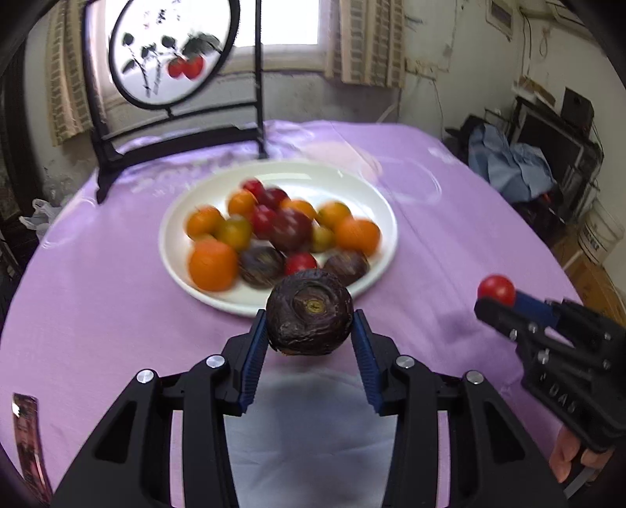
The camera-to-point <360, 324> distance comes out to 0.11 m.
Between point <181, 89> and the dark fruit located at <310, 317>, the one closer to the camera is the dark fruit located at <310, 317>.
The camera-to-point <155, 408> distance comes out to 0.05 m.
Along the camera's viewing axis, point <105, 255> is 0.23 m out.
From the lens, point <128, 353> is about 0.16 m away.
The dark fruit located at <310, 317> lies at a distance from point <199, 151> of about 0.46 m.
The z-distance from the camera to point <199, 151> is 0.43 m.
